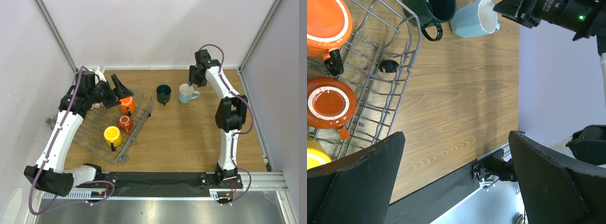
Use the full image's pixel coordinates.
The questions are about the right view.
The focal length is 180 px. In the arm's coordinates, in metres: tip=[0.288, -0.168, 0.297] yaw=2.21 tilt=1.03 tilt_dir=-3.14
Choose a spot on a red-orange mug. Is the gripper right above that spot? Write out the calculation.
Red-orange mug: at (328, 105)
Going straight down, the gripper lands at: (354, 112)
Offset right in the image ≈ -0.051 m
Offset up in the image ≈ 0.018 m
Image right, in the arm's axes = (cos(yaw), sin(yaw)) = (cos(2.21), sin(2.21)) = (-0.597, 0.803)
Image up, in the arm's axes = (-sin(yaw), cos(yaw)) = (-0.803, -0.597)
Move = offset right · image right + offset up · image up = -0.051 · (-0.597, 0.803) + 0.018 · (-0.803, -0.597) = (0.016, -0.052) m
Goal = tip + move = (0.288, -0.168) + (0.016, -0.052) = (0.304, -0.220) m
Length of the move = √(0.016² + (-0.052)²) = 0.054 m
Lined up (within 0.02 m)? 0.054 ≥ 0.02, so no
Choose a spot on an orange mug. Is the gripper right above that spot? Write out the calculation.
Orange mug: at (325, 23)
Going straight down, the gripper lands at: (354, 112)
Offset right in the image ≈ -0.049 m
Offset up in the image ≈ 0.126 m
Image right, in the arm's axes = (cos(yaw), sin(yaw)) = (cos(2.21), sin(2.21)) = (-0.597, 0.803)
Image up, in the arm's axes = (-sin(yaw), cos(yaw)) = (-0.803, -0.597)
Move = offset right · image right + offset up · image up = -0.049 · (-0.597, 0.803) + 0.126 · (-0.803, -0.597) = (-0.072, -0.115) m
Goal = tip + move = (0.288, -0.168) + (-0.072, -0.115) = (0.216, -0.283) m
Length of the move = √((-0.072)² + (-0.115)²) = 0.136 m
Lined up (within 0.02 m)? 0.136 ≥ 0.02, so no
